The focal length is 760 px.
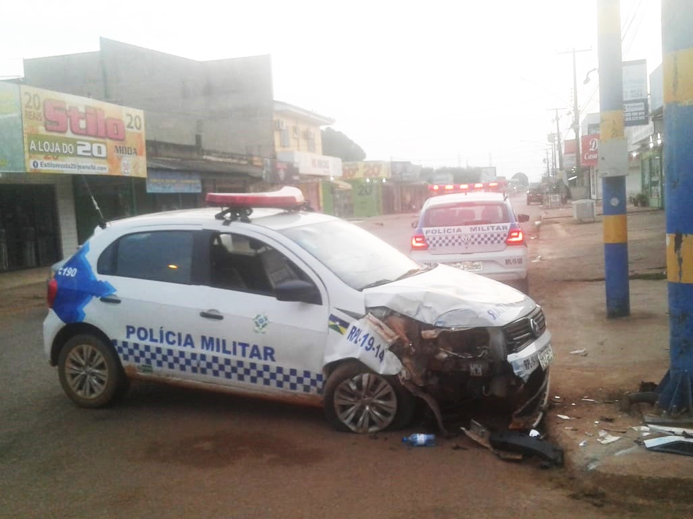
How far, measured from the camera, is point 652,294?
1125 centimetres

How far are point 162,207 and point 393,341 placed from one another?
24745mm

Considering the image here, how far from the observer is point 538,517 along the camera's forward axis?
422 cm

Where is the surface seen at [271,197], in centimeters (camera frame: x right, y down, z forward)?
(-66, -54, 667)

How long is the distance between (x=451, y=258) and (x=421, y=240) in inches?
20.9

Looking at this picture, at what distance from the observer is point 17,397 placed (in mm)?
7384

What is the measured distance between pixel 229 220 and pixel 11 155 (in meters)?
14.3

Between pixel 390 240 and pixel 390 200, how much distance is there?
4407 cm

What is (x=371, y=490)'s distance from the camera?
15.5 ft

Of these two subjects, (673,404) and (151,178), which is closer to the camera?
(673,404)

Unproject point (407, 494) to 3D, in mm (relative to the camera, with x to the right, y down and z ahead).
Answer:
(370, 1435, 4625)

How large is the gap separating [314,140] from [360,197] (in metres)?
13.8

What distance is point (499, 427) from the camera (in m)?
5.70

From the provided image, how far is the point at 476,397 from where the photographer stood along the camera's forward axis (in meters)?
5.60

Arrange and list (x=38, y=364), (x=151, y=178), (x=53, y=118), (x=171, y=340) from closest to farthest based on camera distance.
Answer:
(x=171, y=340) → (x=38, y=364) → (x=53, y=118) → (x=151, y=178)

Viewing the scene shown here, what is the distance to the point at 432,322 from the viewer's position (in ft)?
17.9

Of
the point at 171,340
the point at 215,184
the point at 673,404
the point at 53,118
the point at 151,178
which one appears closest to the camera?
the point at 673,404

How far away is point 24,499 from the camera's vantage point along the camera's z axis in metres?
4.90

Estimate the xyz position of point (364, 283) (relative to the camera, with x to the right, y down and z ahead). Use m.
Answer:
(0.14, 0.19, 6.00)

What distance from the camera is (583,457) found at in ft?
16.0

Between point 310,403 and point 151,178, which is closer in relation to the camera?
point 310,403

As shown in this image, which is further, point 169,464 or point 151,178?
point 151,178

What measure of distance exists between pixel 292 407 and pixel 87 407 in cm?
181
